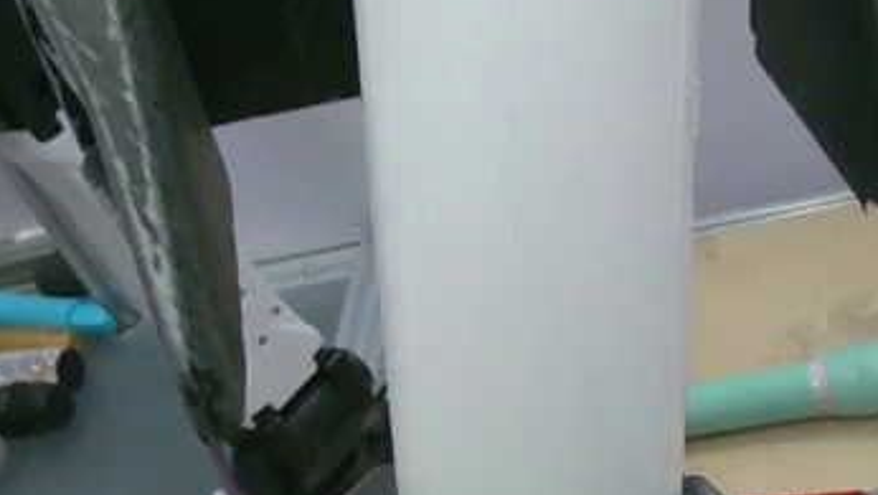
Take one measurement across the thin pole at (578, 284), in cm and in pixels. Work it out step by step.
True size ≈ 3.0 cm
Endpoints: (381, 284), (686, 284)
Size in the image = 686 − 381 = 305 px
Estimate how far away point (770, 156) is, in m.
0.87
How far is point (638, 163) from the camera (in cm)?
10.0
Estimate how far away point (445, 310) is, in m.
0.10
